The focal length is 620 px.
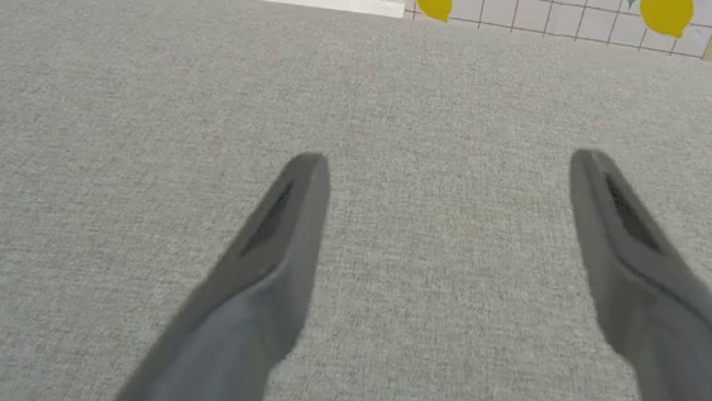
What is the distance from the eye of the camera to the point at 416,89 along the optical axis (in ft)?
1.028

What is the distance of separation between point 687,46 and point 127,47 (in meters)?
0.806

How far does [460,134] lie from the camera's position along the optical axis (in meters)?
0.282

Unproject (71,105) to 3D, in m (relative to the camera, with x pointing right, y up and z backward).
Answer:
(-0.126, 0.043, -0.286)

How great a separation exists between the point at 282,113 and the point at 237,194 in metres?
0.058

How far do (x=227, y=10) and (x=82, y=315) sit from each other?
236mm

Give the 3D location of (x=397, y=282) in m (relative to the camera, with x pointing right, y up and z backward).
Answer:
(0.015, -0.028, -0.218)

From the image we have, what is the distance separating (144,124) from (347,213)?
4.04 inches

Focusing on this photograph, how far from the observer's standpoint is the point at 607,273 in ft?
0.273

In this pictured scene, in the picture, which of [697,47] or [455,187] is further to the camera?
[697,47]

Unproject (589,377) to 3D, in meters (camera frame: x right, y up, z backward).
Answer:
(0.073, -0.055, -0.194)

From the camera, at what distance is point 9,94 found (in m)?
0.293

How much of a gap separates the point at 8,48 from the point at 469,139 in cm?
23.6

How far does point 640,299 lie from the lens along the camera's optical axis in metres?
0.076

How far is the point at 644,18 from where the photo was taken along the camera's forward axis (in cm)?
83.0

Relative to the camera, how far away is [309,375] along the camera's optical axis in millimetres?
193

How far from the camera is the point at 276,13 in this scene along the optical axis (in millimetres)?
389

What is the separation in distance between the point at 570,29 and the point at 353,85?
66.0 cm

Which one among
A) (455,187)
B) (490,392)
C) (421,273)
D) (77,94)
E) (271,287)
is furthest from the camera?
(77,94)

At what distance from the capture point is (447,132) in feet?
0.928

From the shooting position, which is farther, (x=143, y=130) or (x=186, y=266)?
(x=143, y=130)

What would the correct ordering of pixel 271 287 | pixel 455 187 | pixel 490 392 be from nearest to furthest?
pixel 271 287 < pixel 490 392 < pixel 455 187

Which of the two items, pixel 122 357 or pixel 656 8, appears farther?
pixel 656 8
